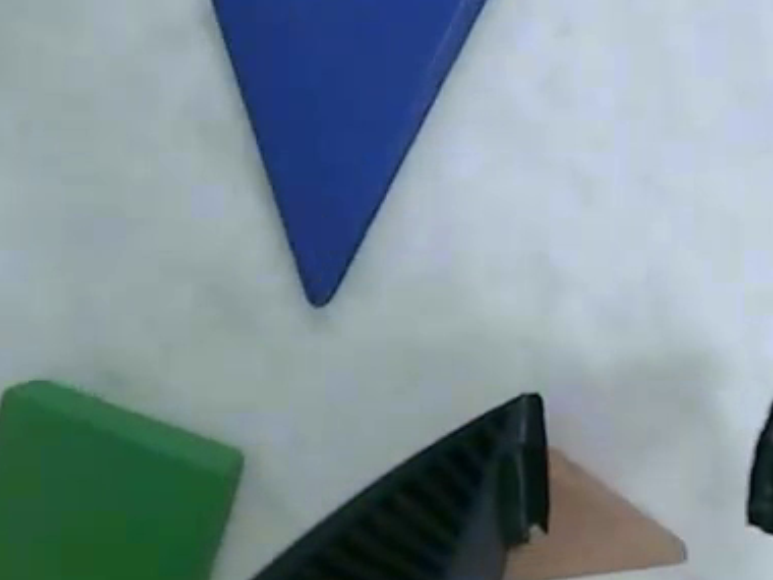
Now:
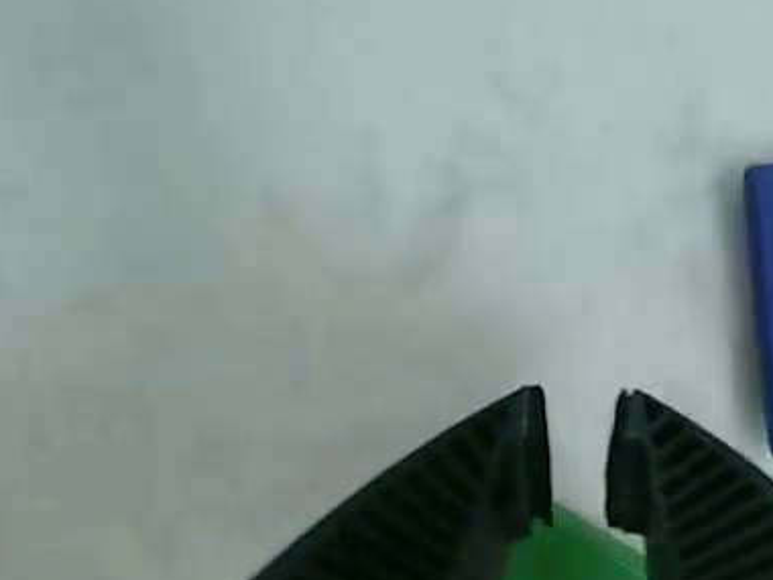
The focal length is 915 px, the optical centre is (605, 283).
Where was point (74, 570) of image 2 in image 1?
out of view
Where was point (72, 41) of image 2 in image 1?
out of view
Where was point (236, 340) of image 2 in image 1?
out of view
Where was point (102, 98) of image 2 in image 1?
out of view
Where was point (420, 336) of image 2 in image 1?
out of view
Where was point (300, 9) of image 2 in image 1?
out of view
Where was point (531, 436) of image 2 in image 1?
on the gripper
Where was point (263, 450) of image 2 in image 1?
out of view
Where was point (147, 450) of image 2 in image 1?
out of view
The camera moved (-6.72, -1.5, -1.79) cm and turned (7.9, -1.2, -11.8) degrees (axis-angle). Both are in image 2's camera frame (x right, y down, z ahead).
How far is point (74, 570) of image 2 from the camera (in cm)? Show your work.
In image 1: out of view, so can't triangulate
Estimated depth ≈ 16.1 cm
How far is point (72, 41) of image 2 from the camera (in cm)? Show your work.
In image 1: out of view, so can't triangulate
Estimated depth ≈ 16.3 cm
